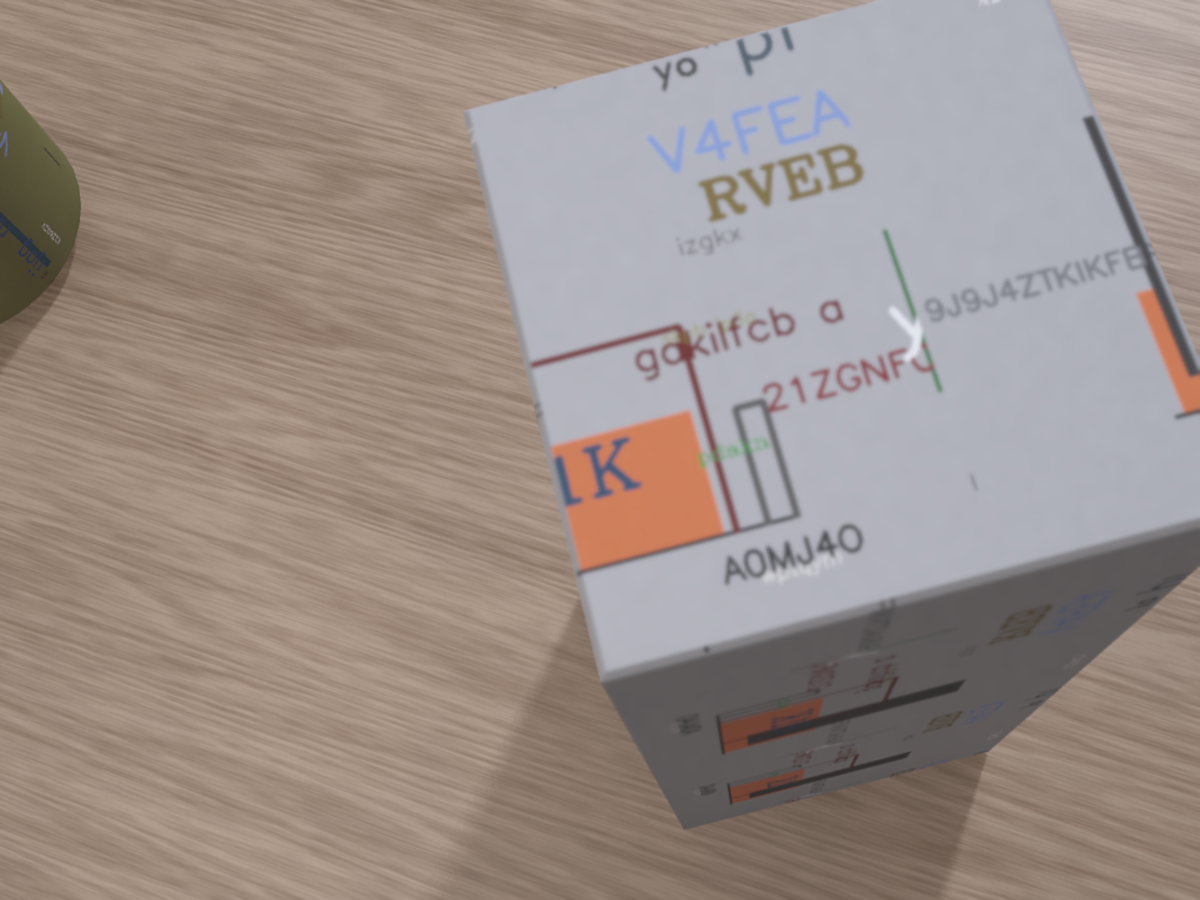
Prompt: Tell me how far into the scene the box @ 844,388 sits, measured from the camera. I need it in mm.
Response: ~156 millimetres.

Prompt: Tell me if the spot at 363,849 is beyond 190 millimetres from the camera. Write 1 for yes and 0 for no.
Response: 1

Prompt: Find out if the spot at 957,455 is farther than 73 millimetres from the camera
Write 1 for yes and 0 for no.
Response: 1

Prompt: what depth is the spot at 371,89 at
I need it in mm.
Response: ~395 millimetres.

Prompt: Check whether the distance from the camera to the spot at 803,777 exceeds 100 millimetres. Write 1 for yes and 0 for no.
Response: 1

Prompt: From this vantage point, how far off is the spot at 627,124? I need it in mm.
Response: ~169 millimetres.

